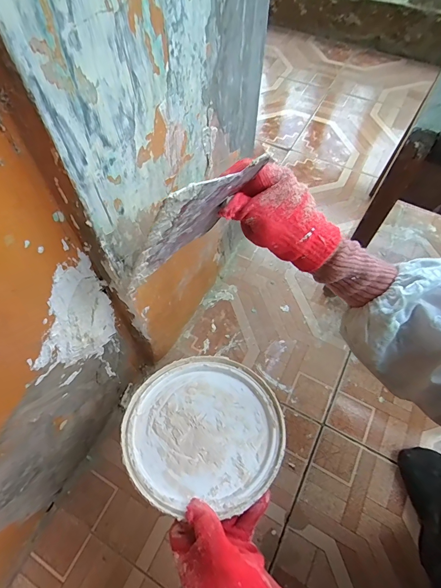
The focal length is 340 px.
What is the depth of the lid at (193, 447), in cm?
37.8
